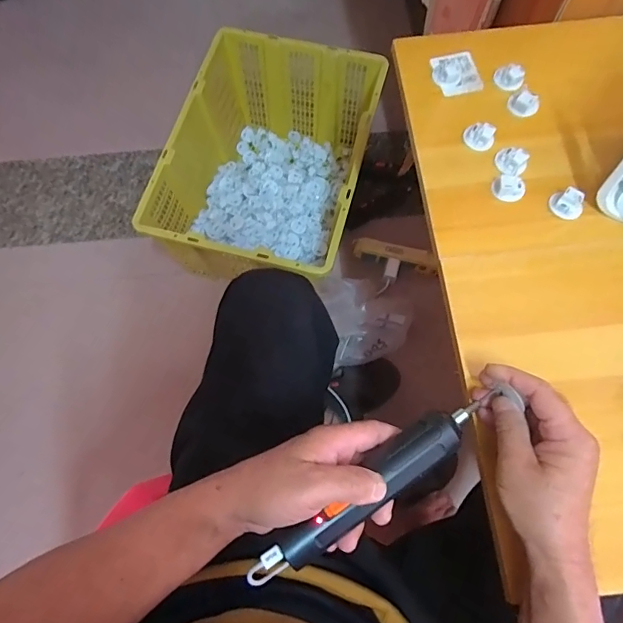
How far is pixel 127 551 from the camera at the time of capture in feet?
1.011

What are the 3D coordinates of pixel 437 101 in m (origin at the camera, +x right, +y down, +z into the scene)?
(0.144, -0.239, 0.495)

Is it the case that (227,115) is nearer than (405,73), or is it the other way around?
(405,73)

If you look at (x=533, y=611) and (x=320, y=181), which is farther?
(x=320, y=181)

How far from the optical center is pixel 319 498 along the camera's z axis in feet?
0.976

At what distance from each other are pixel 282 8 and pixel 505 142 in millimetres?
1161

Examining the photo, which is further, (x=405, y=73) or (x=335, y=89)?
(x=335, y=89)

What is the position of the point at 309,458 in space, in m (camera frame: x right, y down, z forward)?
(-0.002, 0.105, 0.312)

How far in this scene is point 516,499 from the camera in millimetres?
314

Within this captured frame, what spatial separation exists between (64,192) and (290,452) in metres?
1.020

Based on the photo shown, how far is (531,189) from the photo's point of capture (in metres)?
0.459

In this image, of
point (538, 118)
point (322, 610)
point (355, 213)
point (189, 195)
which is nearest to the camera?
point (322, 610)

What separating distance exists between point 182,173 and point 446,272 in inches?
23.83

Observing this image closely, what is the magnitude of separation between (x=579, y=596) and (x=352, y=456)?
0.172 m

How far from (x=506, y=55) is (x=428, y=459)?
19.64 inches

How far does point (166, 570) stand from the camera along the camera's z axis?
0.305 metres

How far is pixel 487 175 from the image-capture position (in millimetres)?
466

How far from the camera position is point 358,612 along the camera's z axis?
1.323ft

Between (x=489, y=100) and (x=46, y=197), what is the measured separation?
1.010 meters

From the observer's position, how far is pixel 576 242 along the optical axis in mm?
427

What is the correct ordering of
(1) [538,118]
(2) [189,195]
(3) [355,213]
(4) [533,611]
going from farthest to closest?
(3) [355,213]
(2) [189,195]
(1) [538,118]
(4) [533,611]

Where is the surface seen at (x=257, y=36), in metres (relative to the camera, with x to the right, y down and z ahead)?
(-0.108, -0.550, 0.869)

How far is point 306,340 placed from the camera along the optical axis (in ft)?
1.583
